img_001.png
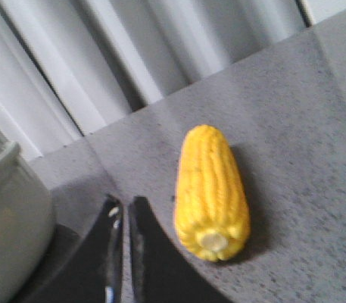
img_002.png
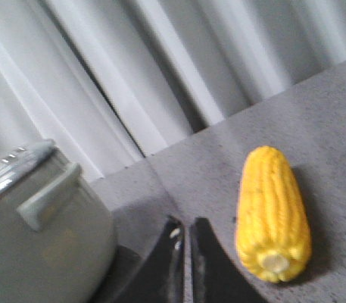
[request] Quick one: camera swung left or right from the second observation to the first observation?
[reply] right
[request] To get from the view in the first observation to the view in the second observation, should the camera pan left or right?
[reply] left
